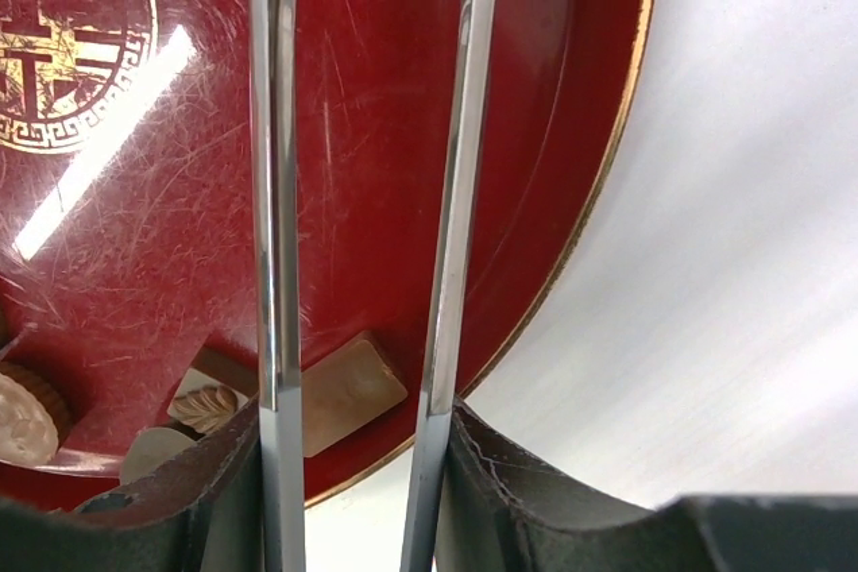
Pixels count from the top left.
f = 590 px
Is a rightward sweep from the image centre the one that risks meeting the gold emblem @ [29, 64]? no
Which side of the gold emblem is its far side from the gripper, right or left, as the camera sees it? left
